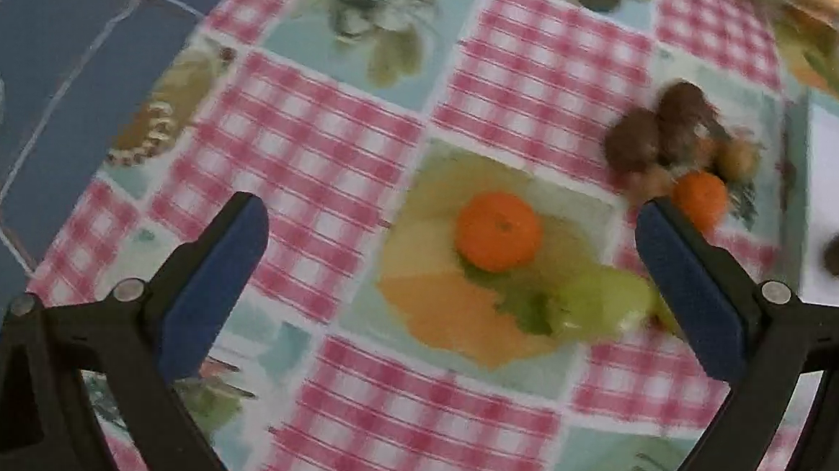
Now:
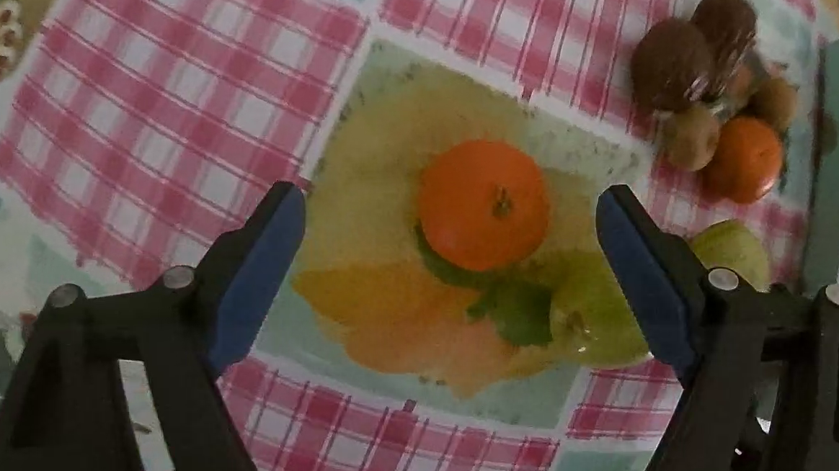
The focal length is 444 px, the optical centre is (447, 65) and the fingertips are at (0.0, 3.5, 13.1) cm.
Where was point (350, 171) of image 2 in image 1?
[414, 216]
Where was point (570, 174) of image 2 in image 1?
[562, 219]
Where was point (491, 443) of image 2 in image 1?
[511, 409]
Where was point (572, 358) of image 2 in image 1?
[569, 346]
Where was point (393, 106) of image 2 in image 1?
[441, 177]
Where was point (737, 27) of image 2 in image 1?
[683, 106]
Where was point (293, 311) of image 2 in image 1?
[373, 303]
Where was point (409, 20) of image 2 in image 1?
[450, 124]
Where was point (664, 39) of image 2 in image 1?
[628, 124]
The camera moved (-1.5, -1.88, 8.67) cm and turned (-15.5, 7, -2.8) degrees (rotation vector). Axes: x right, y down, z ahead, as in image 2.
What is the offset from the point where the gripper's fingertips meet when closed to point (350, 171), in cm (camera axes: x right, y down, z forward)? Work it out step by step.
Match in image 1: (414, 216)
Lens distortion: small
Corrected for the turn = (414, 216) rotated by (15.5, -7, 2.8) degrees = (357, 89)
Shift in y = 89 - 171 = -82 px
Pixels from centre = 89 - 65 = 24 px
Depth = (focal length * move down - pixels from centre * move ahead) / shift = (444 * (-1.88) - 24 * 8.67) / (-82) = (-834.72 - 208.08) / (-82) = -1042.8 / (-82) = 12.7 cm
Right of the camera = (x - centre x) * depth / focal length = (350 - 447) * 12.7 / 444 = -2.8 cm
Down from the camera = (y - centre y) * depth / focal length = (171 - 65) * 12.7 / 444 = 3.0 cm
Offset = (right, down, depth) - fingertips = (-2.8, 3.0, 12.7) - (0.0, 3.5, 13.1) = (-2.8, -0.5, -0.4) cm
Would the fingertips close on that exact spot? maybe
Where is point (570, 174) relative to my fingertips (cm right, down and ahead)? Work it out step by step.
Match in image 1: (562, 219)
Lens distortion: too large to triangulate
Depth by eye ~ 15.2 cm
Right of the camera ~ 4.4 cm
Down from the camera ~ 3.9 cm
Offset = (right, down, depth) - fingertips = (4.4, 3.9, 15.2) - (0.0, 3.5, 13.1) = (4.4, 0.4, 2.1) cm
Would the fingertips close on that exact spot? no
